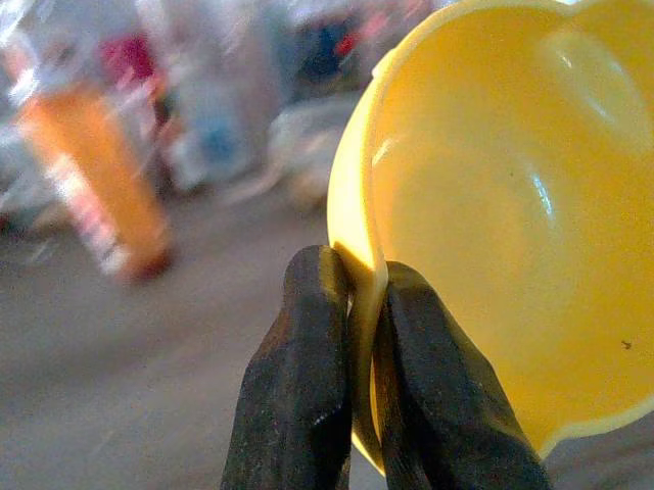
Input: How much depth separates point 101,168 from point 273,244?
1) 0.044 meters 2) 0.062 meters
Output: 2) 0.062 meters
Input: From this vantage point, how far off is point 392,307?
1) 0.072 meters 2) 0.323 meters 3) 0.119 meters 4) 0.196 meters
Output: 1) 0.072 meters
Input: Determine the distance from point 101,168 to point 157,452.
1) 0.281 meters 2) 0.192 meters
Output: 2) 0.192 meters
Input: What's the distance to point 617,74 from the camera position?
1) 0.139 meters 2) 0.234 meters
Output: 1) 0.139 meters
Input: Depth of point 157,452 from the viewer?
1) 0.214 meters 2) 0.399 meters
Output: 1) 0.214 meters
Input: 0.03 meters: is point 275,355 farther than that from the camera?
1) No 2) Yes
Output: 2) Yes
